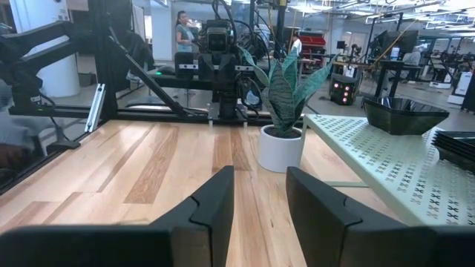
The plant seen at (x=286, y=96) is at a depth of 437 millimetres.
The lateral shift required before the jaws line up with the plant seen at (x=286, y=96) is 75 millimetres right.
